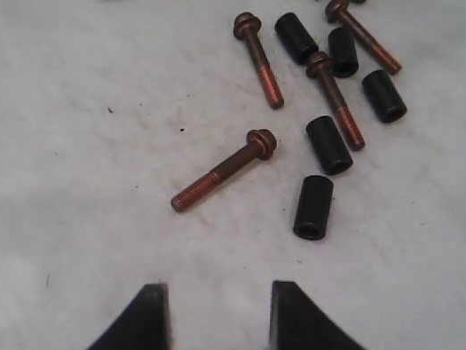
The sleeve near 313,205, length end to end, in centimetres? Probably 4.0 centimetres.
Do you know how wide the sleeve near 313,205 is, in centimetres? 1.8 centimetres wide.
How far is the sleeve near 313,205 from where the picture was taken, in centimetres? 25.5 centimetres.
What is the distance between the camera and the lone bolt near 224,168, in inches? Maybe 10.2 inches.
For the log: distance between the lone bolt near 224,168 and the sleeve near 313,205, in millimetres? roughly 57 millimetres
